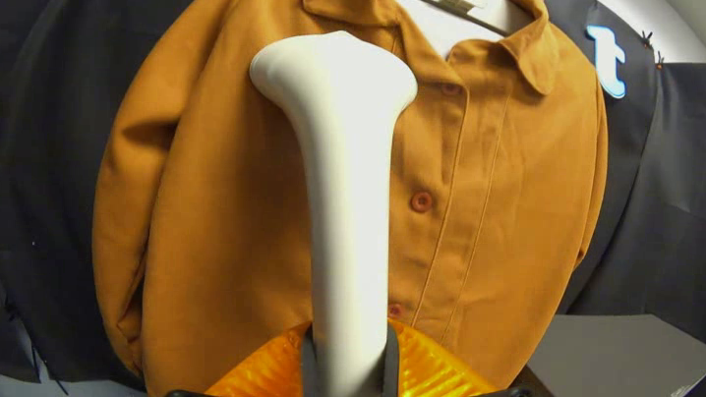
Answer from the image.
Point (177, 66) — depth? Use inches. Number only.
7.4

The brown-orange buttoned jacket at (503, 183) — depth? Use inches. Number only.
9.2

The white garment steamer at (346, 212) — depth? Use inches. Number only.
4.5

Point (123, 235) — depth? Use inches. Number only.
7.6

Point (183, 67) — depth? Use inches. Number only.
7.5

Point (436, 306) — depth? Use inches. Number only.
9.1

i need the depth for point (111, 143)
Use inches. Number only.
7.2

